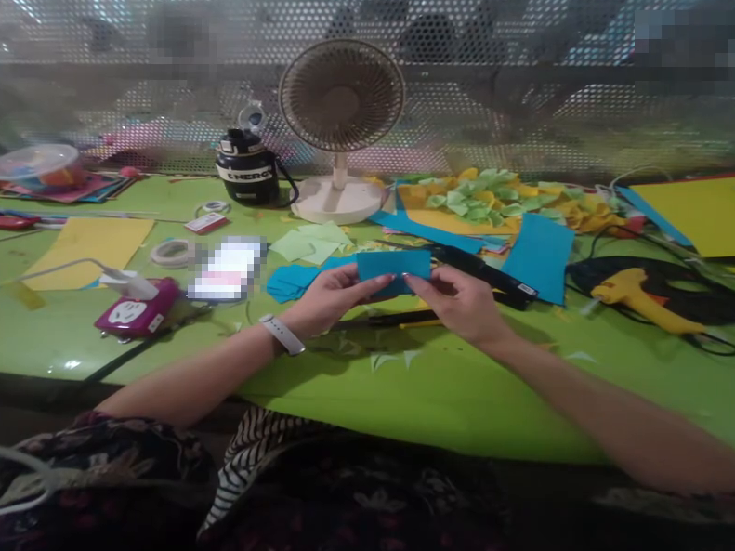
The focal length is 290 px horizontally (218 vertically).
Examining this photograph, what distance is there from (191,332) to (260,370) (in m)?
0.125

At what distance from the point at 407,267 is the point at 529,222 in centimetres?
32.1

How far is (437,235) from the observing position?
0.537 meters

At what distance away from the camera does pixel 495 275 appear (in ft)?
1.383

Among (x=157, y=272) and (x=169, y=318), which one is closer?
(x=169, y=318)

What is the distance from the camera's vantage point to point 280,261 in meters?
0.456

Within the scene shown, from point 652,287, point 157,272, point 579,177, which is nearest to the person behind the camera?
point 157,272

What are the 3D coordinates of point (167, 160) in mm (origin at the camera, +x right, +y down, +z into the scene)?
(-514, -390, 658)

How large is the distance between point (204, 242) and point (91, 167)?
54.1 cm

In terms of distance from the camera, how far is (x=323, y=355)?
34.6cm

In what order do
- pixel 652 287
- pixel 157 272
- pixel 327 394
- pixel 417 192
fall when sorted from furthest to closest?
pixel 417 192, pixel 652 287, pixel 157 272, pixel 327 394

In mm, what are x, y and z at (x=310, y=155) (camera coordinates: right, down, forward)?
(-133, -371, 639)

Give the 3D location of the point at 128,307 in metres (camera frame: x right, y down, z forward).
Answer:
(-0.300, 0.054, 0.333)

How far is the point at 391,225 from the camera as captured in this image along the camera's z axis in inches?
21.56

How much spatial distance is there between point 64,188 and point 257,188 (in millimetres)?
449

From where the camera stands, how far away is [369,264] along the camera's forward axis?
1.061 ft

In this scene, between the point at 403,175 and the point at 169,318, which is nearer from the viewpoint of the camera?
the point at 169,318

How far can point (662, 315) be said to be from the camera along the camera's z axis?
0.414m

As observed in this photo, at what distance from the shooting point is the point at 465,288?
304 millimetres

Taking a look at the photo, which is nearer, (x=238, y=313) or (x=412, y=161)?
(x=238, y=313)

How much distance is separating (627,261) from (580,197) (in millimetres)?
207

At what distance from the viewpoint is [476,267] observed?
1.389ft

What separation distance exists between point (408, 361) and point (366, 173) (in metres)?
0.548
